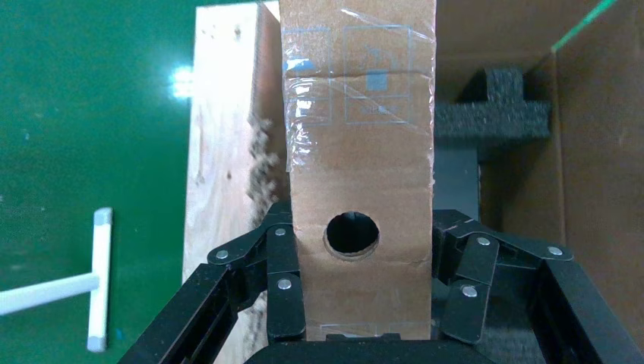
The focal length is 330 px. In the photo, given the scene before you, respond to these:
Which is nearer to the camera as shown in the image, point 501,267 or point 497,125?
point 501,267

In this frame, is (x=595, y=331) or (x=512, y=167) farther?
(x=512, y=167)

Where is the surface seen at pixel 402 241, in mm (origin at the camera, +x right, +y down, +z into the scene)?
(30, 21, 124)

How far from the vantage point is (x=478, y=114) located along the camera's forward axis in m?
0.387

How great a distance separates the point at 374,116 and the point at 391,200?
0.101 feet

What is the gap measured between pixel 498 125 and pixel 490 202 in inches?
6.02

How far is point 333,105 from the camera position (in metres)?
0.115

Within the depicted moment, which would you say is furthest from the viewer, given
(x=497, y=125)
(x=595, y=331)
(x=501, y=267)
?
(x=497, y=125)

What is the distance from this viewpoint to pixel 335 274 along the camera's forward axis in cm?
12.7

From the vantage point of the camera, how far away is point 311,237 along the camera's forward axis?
124 millimetres

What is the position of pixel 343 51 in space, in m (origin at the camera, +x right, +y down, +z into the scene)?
(0.007, -0.045, 0.111)

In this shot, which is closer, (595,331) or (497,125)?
(595,331)

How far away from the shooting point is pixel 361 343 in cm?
7.4

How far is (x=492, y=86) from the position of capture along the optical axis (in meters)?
0.382

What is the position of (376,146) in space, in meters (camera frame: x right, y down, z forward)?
(0.019, -0.014, 0.117)

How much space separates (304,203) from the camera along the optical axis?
0.122 meters

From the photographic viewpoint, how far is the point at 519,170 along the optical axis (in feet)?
1.419

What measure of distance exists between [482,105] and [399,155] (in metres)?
0.323

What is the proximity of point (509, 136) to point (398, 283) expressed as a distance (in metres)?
0.337

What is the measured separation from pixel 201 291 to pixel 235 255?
0.065ft

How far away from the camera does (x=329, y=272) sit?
127 mm

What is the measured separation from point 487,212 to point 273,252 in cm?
46.8

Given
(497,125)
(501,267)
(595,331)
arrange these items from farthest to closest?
(497,125) → (501,267) → (595,331)
